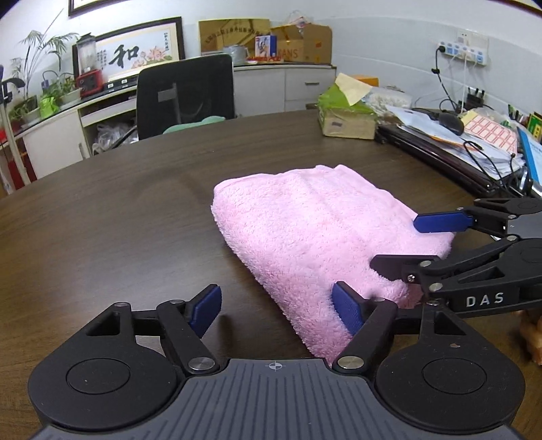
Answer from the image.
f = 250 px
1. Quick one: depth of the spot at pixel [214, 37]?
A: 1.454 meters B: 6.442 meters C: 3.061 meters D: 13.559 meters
A: 1.454 meters
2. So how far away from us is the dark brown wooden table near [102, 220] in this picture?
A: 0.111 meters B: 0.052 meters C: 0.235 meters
C: 0.235 meters
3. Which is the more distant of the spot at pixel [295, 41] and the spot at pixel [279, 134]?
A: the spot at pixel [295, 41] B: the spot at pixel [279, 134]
A: the spot at pixel [295, 41]
